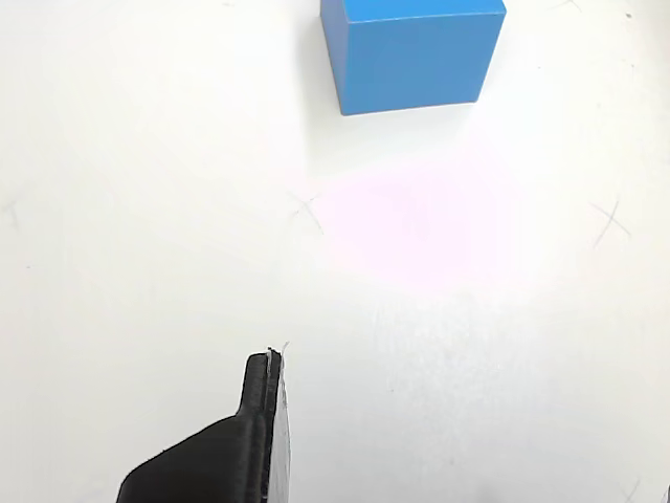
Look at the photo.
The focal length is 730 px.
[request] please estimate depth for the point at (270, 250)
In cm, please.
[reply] roughly 22.9 centimetres
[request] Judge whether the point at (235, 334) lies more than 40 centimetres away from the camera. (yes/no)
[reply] no
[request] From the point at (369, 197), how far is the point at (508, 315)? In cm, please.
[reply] roughly 6.0 centimetres
